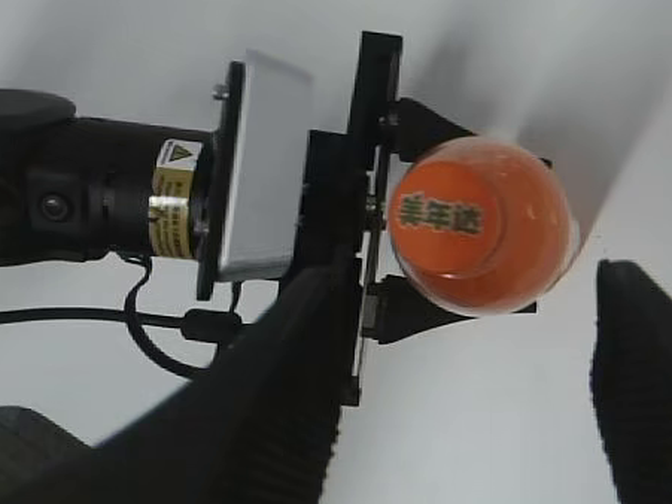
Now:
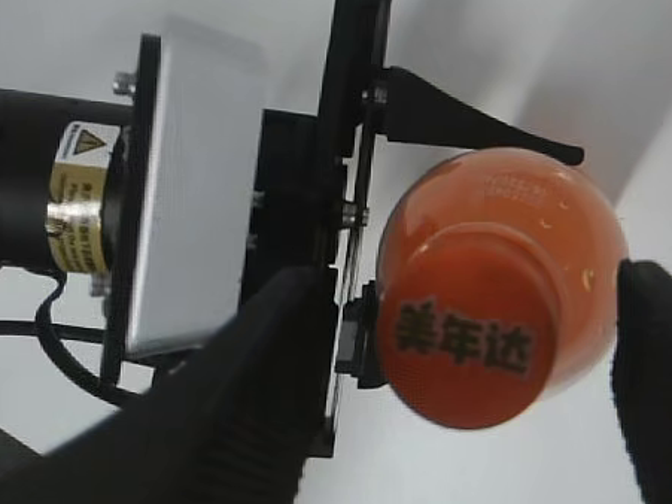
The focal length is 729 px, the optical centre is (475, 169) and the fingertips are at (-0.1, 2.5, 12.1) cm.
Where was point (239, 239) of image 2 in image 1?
[292, 215]
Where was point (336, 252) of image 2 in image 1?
[360, 245]
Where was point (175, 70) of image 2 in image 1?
[254, 81]
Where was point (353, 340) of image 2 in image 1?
[374, 311]
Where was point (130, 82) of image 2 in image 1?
[224, 91]
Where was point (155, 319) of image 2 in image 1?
[240, 247]
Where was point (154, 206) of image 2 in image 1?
[239, 166]
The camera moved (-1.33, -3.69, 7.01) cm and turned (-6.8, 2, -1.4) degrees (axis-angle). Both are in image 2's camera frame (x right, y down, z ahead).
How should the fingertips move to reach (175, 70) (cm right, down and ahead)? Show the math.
Match in image 1: (254, 81)
Lens distortion: small
With the camera's turn undone = (254, 81) rotated by (6.8, -2, 1.4) degrees = (224, -16)
Parallax in y = -16 - 70 = -86 px
Pixels from centre = -16 - 169 = -185 px
Depth = (focal length * move down - pixels from centre * move ahead) / parallax = (729 * (-3.69) - (-185) * 7.01) / (-86) = (-2690.01 - (-1296.85)) / (-86) = -1393.16 / (-86) = 16.2 cm
Right of the camera = (x - centre x) * depth / focal length = (175 - 475) * 16.2 / 729 = -6.7 cm
Down from the camera = (y - centre y) * depth / focal length = (70 - 169) * 16.2 / 729 = -2.2 cm
Offset = (right, down, depth) - fingertips = (-6.7, -2.2, 16.2) - (-0.1, 2.5, 12.1) = (-6.6, -4.7, 4.1) cm
Would closing now pinch that exact spot? no
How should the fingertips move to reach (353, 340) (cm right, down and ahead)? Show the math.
Match in image 1: (374, 311)
Lens distortion: small
With the camera's turn undone = (374, 311) rotated by (6.8, -2, 1.4) degrees = (347, 221)
Parallax in y = 221 - 340 = -119 px
Pixels from centre = 221 - 169 = 52 px
Depth = (focal length * move down - pixels from centre * move ahead) / parallax = (729 * (-3.69) - 52 * 7.01) / (-119) = (-2690.01 - 364.52) / (-119) = -3054.53 / (-119) = 25.7 cm
Right of the camera = (x - centre x) * depth / focal length = (353 - 475) * 25.7 / 729 = -4.3 cm
Down from the camera = (y - centre y) * depth / focal length = (340 - 169) * 25.7 / 729 = 6.0 cm
Offset = (right, down, depth) - fingertips = (-4.3, 6.0, 25.7) - (-0.1, 2.5, 12.1) = (-4.2, 3.5, 13.6) cm
Would closing now pinch that exact spot? no
